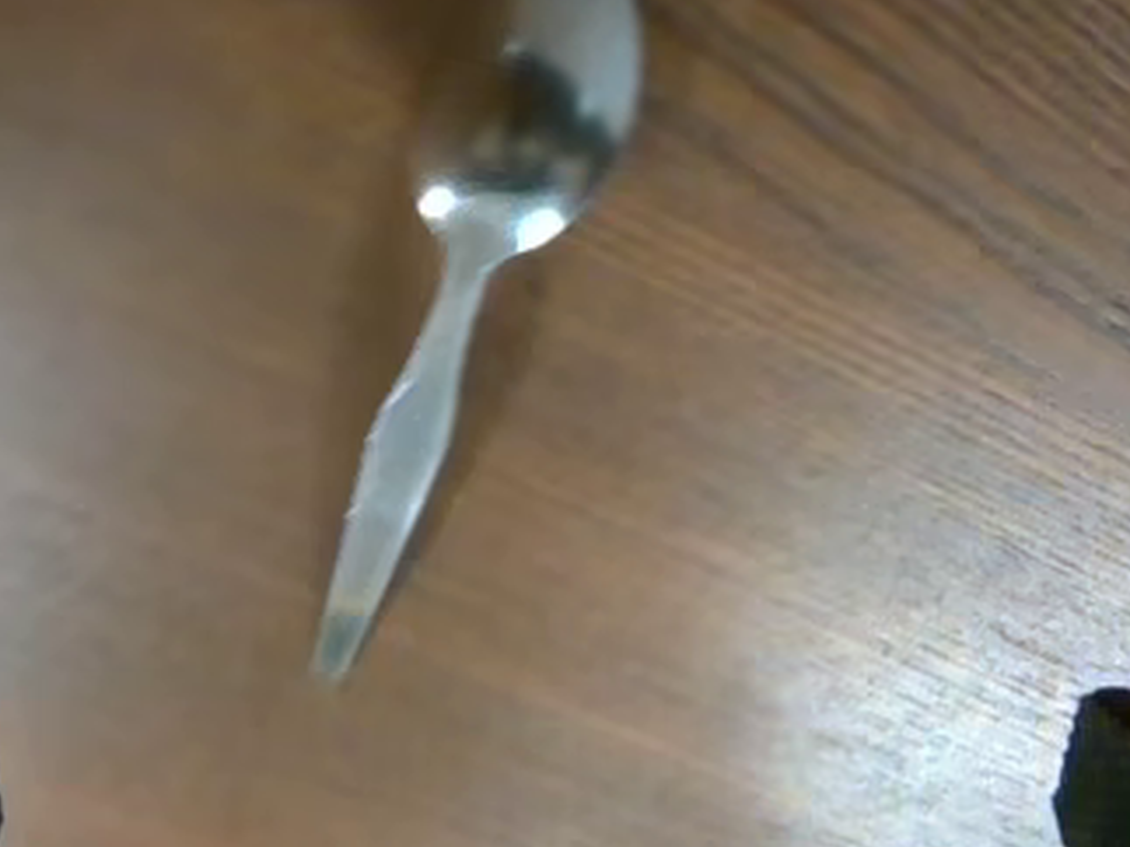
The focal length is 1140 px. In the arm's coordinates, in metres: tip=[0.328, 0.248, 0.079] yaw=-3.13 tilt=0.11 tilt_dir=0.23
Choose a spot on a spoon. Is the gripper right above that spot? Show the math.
Spoon: at (512, 169)
Where the gripper would land: (592, 319)
Error right in the picture ≈ -0.011 m
Error up in the picture ≈ 0.026 m
Picture right, in the arm's axes = (cos(yaw), sin(yaw)) = (cos(-3.13), sin(-3.13)) = (-1.000, -0.012)
Picture up, in the arm's axes = (-sin(yaw), cos(yaw)) = (0.012, -1.000)
Move = error right · picture right + error up · picture up = -0.011 · (-1.000, -0.012) + 0.026 · (0.012, -1.000) = (0.011, -0.026) m
New position = tip + move = (0.328, 0.248) + (0.011, -0.026) = (0.339, 0.222) m
Distance to move = √(0.011² + (-0.026)²) = 0.028 m
Lined up (within 0.02 m)? 0.028 ≥ 0.02, so no
